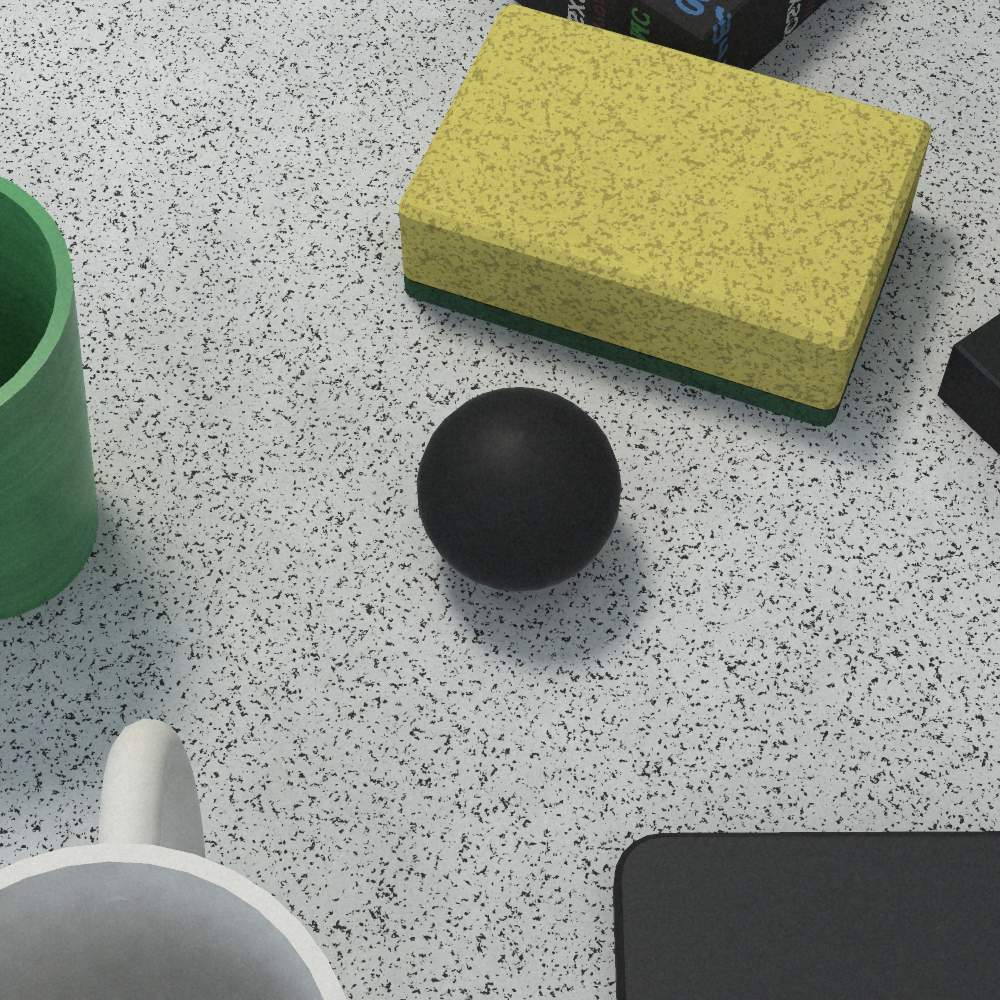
gripper opening for the ball (cm) ... 4.2
the sponge at pixel (663, 211) width across (cm) ... 7.4
the sponge at pixel (663, 211) span (cm) ... 10.6
camera-to-sponge at pixel (663, 211) distance (cm) ... 45.7
